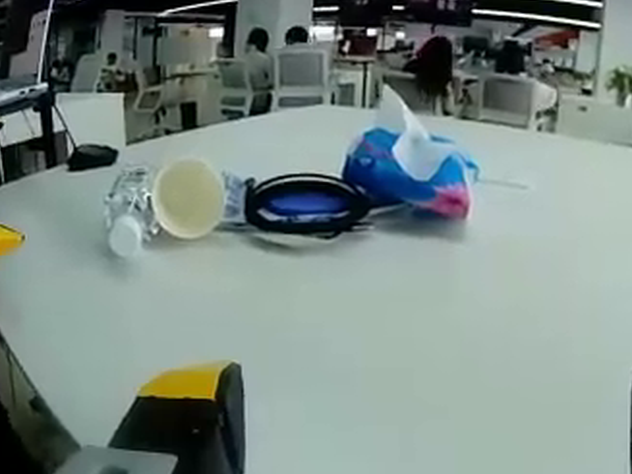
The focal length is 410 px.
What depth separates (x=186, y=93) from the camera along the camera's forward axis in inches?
137.15

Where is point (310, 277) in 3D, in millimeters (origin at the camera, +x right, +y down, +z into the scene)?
(-5, 34, 343)

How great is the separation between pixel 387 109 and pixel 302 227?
17.0 centimetres

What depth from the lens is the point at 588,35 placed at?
3.756 m

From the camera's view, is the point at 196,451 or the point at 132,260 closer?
the point at 196,451

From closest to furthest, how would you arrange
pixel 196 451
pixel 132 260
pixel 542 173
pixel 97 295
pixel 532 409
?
pixel 196 451, pixel 532 409, pixel 97 295, pixel 132 260, pixel 542 173

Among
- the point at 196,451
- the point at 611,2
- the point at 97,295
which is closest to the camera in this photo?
the point at 196,451

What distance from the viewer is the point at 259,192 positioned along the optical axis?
0.453 m

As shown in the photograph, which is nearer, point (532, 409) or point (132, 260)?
point (532, 409)

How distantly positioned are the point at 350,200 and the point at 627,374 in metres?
0.315

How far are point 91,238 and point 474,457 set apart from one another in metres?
0.400

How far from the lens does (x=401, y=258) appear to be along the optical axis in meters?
0.373

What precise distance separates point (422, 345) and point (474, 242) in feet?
0.595

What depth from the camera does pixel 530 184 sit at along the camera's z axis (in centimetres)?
59.5

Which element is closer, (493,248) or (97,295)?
(97,295)

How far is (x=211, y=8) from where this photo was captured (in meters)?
4.854

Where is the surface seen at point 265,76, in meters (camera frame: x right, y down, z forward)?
(-0.449, -1.250, 3.087)

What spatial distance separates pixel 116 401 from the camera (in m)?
0.207

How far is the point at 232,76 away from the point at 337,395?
3.321m

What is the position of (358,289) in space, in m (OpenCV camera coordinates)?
(0.033, 0.042, 0.326)

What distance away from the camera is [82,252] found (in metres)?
0.367

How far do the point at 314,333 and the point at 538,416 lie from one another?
152mm

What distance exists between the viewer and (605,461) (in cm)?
14.9
